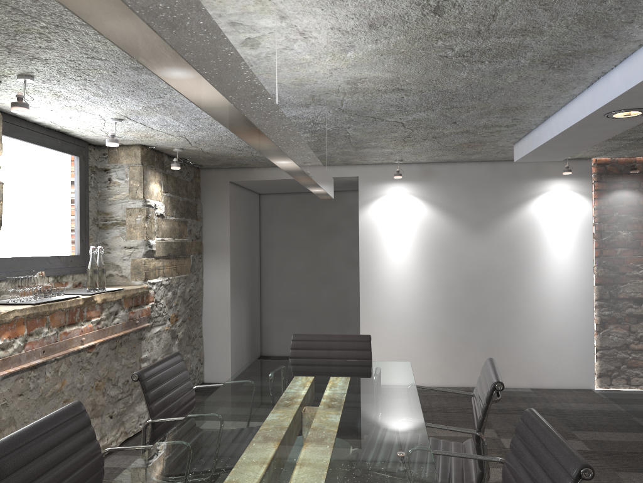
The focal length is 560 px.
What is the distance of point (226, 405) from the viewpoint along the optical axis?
7.49 feet

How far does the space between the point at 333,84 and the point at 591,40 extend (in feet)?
3.74

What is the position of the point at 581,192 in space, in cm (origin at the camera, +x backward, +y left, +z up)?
(-521, -243, 46)

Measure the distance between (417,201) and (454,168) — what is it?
47 centimetres

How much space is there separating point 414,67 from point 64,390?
255cm

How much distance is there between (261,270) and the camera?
6.92 metres

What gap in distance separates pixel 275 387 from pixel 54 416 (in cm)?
103

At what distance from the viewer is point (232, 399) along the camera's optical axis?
94.0 inches

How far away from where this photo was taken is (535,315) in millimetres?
5242

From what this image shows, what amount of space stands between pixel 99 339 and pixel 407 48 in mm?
2546

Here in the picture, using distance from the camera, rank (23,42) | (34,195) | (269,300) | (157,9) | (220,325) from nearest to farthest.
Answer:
(157,9) → (23,42) → (34,195) → (220,325) → (269,300)

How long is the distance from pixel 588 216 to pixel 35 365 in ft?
15.3

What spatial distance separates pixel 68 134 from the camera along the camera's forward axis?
3.88 meters

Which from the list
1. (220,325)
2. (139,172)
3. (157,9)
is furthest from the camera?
(220,325)

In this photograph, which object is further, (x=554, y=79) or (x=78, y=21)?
(x=554, y=79)

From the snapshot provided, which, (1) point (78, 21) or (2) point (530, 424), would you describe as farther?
(1) point (78, 21)

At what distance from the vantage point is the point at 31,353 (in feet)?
9.21

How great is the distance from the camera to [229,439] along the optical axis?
1.89m

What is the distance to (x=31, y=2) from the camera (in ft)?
5.87

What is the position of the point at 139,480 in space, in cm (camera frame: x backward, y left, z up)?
(-156, 51, -67)

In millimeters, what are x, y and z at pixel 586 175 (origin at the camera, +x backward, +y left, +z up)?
(-5202, -2473, 619)

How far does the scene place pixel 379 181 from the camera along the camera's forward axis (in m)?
5.41

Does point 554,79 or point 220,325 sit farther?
point 220,325
